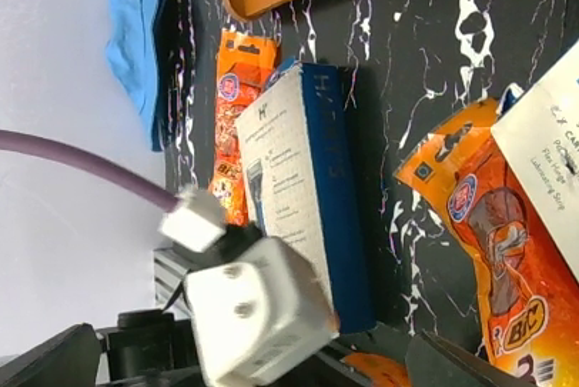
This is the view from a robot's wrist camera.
Please estimate how far the orange bag at (246,57) lies ahead of the gripper tips along its pointing axis. Answer in a sentence. That'd be 38.0 cm.
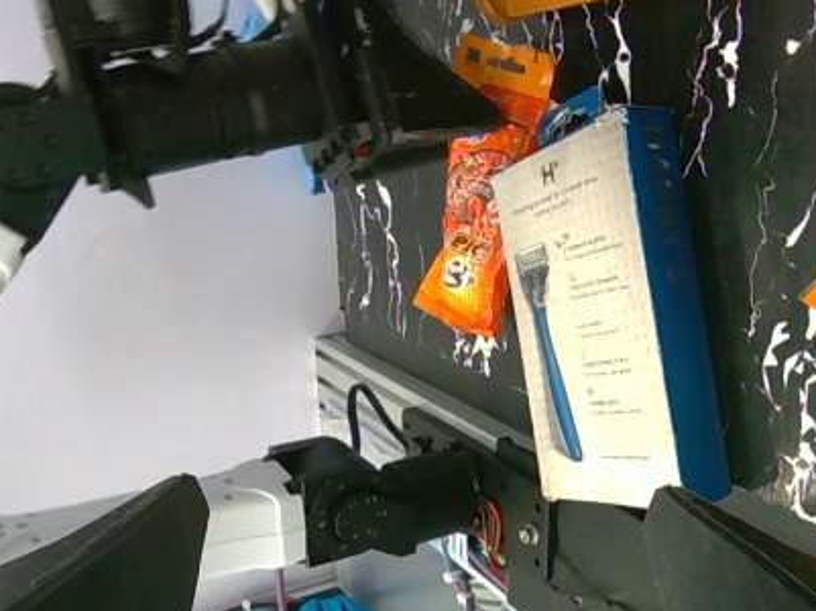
Please estimate how far the orange bag at (467,284) lies ahead of the gripper tips along its pointing axis. Answer in a sentence. That'd be 31.0 cm.
